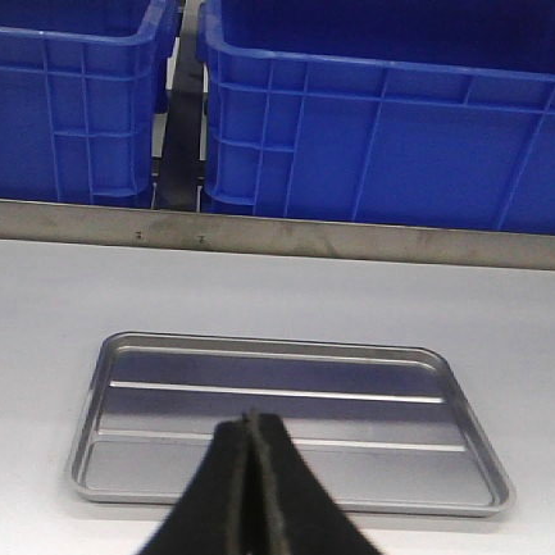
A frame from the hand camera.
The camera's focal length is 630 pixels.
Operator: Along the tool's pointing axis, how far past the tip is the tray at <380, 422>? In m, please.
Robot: about 0.240 metres
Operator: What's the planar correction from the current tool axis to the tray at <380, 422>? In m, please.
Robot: right by 0.082 metres, down by 0.141 metres
